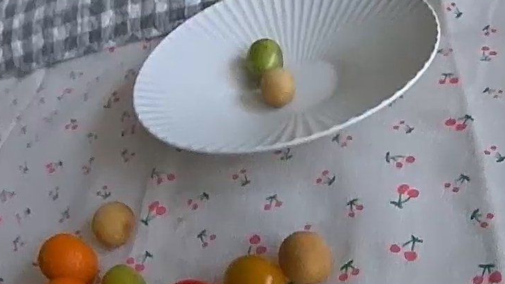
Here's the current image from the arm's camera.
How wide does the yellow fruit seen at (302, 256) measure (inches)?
1.0
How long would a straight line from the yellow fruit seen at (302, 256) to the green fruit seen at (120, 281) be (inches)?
3.9
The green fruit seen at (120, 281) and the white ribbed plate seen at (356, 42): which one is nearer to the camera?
green fruit
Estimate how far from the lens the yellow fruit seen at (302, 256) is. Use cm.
25.2
